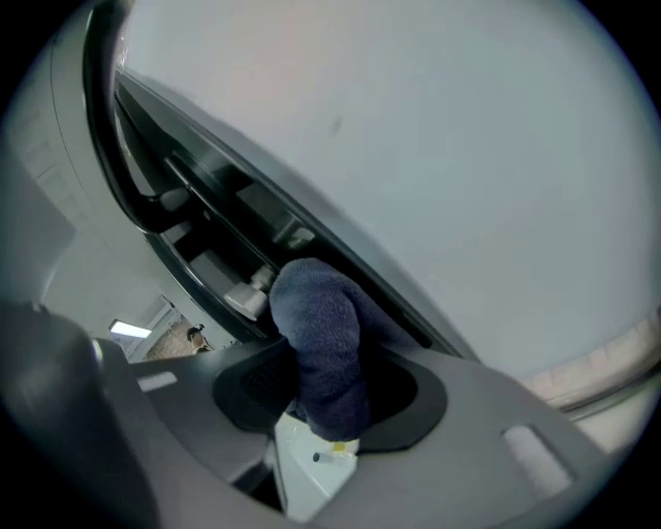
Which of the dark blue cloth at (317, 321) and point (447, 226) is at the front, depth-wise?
Point (447, 226).
